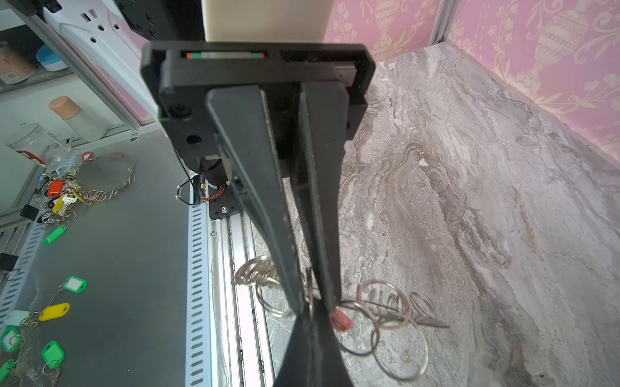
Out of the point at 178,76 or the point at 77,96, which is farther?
the point at 77,96

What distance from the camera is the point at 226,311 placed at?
1.205 feet

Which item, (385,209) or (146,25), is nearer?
(146,25)

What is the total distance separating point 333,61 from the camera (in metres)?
0.106

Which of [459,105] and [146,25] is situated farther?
[459,105]

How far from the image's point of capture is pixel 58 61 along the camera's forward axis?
545mm

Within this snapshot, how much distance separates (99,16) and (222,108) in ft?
1.180

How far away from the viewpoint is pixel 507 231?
0.379 metres

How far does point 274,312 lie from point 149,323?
220mm

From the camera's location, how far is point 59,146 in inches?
25.07

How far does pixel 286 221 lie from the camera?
0.258 ft

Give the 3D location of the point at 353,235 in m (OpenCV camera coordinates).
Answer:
(0.079, 0.083, 0.408)

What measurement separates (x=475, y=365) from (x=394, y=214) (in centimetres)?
22.7

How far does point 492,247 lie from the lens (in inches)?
14.54

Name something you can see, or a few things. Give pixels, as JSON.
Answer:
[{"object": "small red plastic key tag", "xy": [341, 322]}]

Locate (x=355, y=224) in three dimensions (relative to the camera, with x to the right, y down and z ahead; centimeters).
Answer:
(8.3, 6.6, 42.0)

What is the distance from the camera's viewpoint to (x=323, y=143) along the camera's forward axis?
0.284ft

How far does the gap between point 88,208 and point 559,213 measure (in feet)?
3.205
